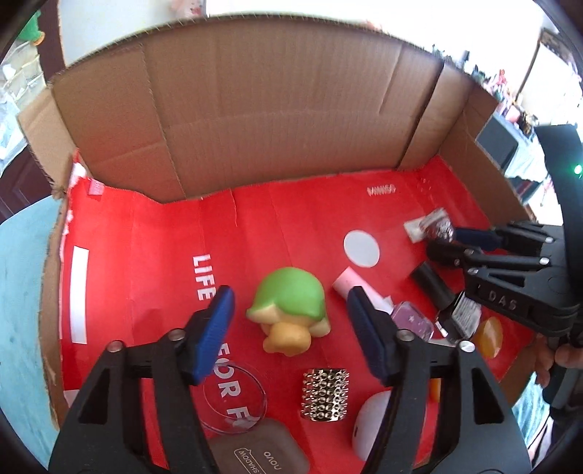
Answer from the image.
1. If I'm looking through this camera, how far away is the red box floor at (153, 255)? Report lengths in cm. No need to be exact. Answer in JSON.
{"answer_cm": 14}
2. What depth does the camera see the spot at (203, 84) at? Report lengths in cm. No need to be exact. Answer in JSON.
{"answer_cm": 10}
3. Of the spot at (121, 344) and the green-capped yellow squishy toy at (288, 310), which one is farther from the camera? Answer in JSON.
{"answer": "green-capped yellow squishy toy at (288, 310)"}
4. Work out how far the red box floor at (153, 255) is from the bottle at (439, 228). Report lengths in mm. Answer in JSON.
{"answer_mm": 222}
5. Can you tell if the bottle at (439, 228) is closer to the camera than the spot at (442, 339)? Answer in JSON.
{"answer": false}
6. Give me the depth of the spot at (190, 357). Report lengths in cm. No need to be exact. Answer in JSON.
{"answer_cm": 6}
